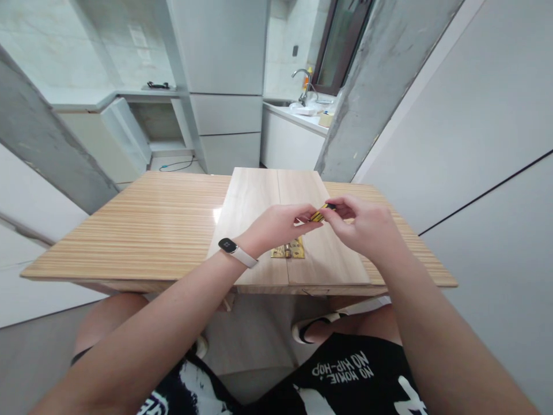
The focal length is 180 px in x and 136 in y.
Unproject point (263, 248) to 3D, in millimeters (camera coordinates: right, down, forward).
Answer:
(-21, 86, 283)

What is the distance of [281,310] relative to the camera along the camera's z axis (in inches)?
35.82

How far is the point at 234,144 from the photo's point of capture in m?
1.53

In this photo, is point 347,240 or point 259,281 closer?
point 347,240

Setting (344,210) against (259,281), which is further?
(259,281)

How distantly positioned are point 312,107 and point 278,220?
4.331ft

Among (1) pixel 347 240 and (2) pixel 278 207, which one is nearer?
(1) pixel 347 240

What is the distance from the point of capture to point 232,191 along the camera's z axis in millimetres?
571

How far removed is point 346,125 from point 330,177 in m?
0.31

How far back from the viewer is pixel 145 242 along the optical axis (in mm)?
399

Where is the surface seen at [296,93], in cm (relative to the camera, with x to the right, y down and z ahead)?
(21.3, -162.4, 191.3)

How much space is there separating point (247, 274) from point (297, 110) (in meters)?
1.32

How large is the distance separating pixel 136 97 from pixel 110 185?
5.412ft

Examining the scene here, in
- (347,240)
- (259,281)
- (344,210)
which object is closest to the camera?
(347,240)

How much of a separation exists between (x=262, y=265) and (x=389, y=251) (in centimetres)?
24.4

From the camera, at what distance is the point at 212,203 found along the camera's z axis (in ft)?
1.69

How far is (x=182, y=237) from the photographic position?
41.3 cm

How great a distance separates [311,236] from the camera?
0.45 metres

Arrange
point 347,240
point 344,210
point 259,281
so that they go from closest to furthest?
1. point 347,240
2. point 344,210
3. point 259,281

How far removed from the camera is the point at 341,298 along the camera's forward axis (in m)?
1.00

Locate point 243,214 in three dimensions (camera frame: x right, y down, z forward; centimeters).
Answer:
(-9.1, 2.7, 49.1)

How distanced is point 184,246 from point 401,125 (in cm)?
82.0

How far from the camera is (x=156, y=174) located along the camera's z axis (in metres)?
0.63
